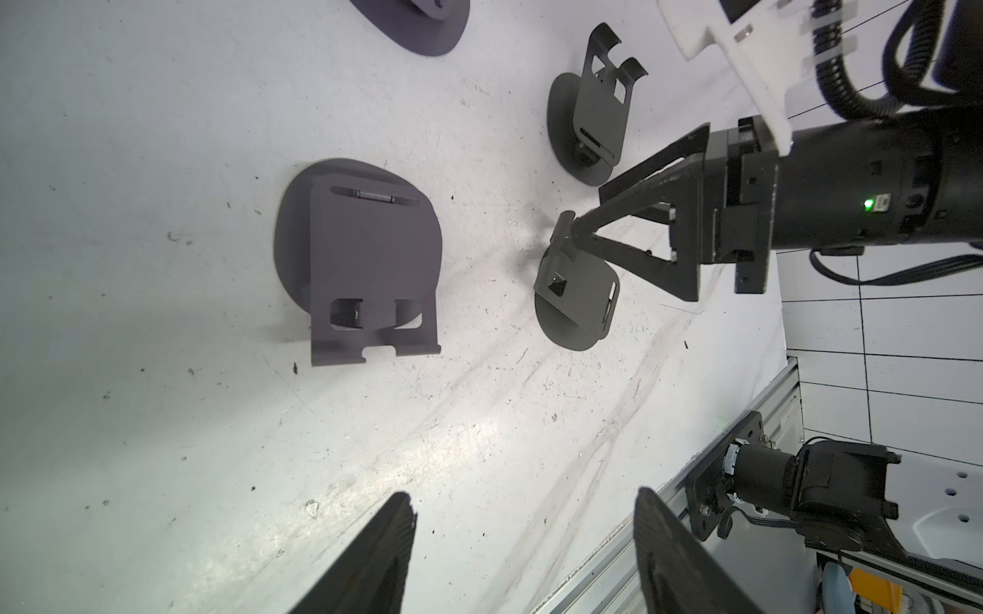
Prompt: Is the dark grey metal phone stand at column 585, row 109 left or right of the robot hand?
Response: right

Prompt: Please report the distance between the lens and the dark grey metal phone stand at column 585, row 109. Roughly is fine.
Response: ~26 cm

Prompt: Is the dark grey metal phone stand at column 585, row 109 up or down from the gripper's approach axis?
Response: up

